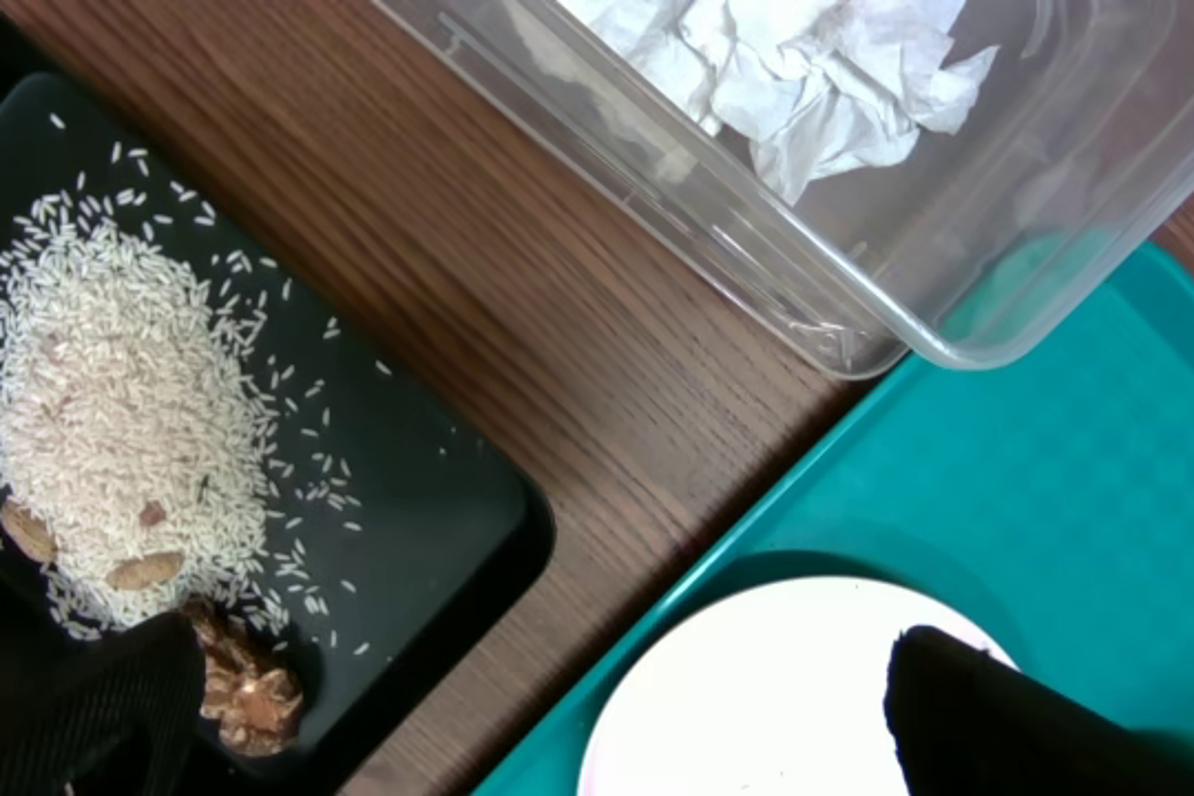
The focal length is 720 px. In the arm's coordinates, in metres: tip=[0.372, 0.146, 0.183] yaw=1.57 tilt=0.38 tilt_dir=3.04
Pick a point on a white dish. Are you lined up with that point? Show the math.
White dish: pixel (746, 708)
Spot straight below the gripper: (527, 448)
Error right in the picture: about 0.090 m
Error up in the picture: about -0.107 m
Picture right, in the arm's axes = (cos(yaw), sin(yaw)) = (cos(1.57), sin(1.57)) = (0.001, 1.000)
Picture up, in the arm's axes = (-sin(yaw), cos(yaw)) = (-1.000, 0.001)
Move = error right * picture right + error up * picture up = 0.090 * (0.001, 1.000) + (-0.107) * (-1.000, 0.001) = (0.107, 0.090) m
Target = tip + move = (0.372, 0.146) + (0.107, 0.090) = (0.479, 0.236) m
Length of the move = sqrt(0.107^2 + 0.090^2) = 0.140 m
Lined up (within 0.02 m)? 0.140 >= 0.02, so no
